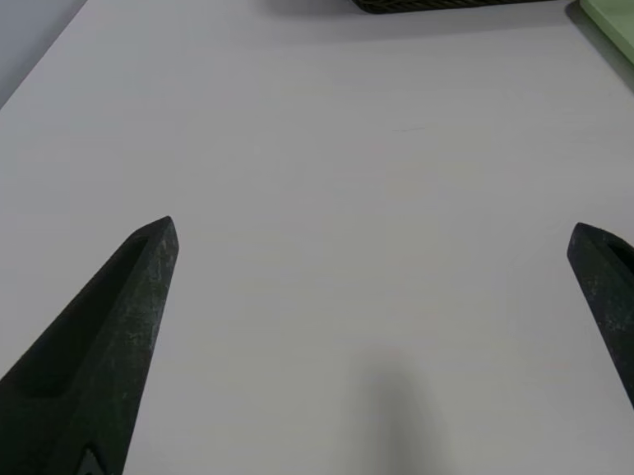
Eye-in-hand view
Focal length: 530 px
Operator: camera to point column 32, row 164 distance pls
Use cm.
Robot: approx. 32.4 cm
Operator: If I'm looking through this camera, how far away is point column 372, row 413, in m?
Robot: approx. 0.188 m
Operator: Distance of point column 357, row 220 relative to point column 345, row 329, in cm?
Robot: approx. 6.5 cm
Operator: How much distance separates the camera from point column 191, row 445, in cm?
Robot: approx. 18.6 cm
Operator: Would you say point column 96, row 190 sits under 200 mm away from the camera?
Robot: no
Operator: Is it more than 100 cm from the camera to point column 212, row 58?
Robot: no
